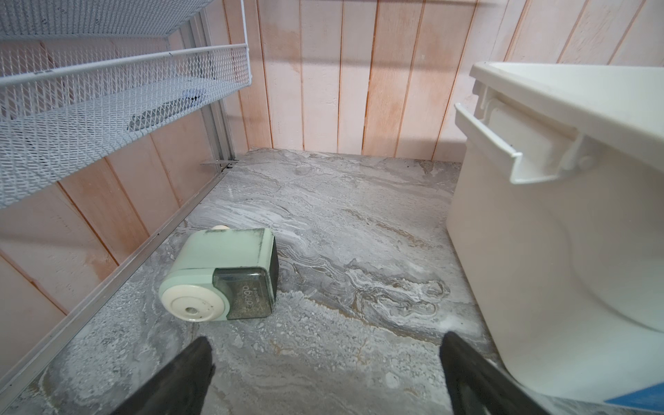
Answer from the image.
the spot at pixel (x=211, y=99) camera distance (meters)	0.284
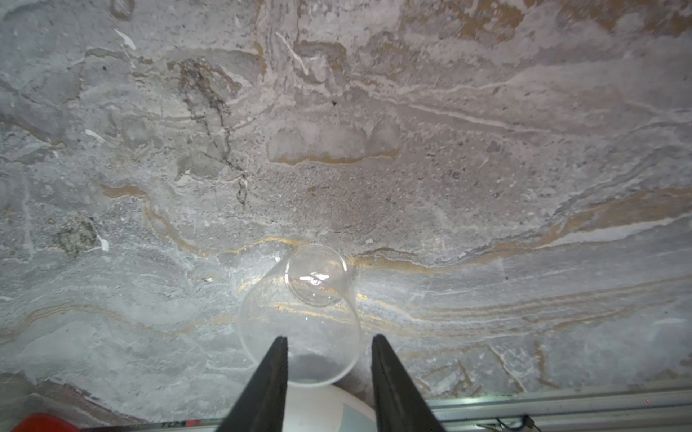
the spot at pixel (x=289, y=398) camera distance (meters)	0.143
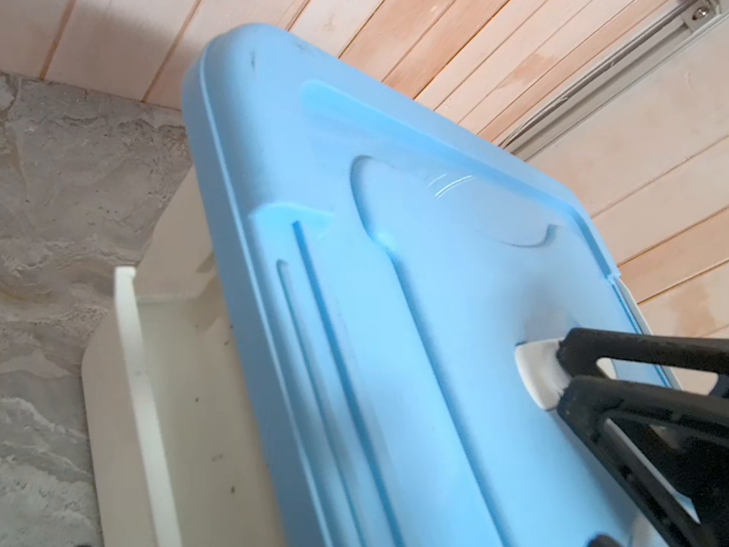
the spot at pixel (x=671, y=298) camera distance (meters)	0.696
